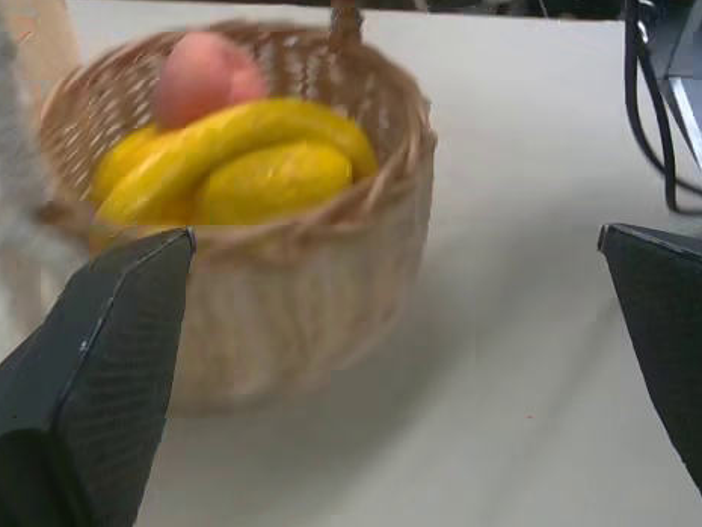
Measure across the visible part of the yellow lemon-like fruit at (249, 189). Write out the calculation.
Actual size ≈ 7.5 cm
Endpoints: (194, 206), (349, 161)
Size in the image = √((349 - 194)² + (206 - 161)²) = 161 px
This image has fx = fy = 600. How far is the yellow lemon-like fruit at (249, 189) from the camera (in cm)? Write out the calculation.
Depth = focal length × actual size / size in the image = 600 × 7.5 / 161 = 28.0 cm
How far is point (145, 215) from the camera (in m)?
0.256
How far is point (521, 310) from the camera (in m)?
0.330
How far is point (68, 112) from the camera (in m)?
0.312
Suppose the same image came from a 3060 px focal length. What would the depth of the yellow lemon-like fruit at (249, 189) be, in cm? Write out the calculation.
Depth = focal length × actual size / size in the image = 3060 × 7.5 / 161 = 142.5 cm
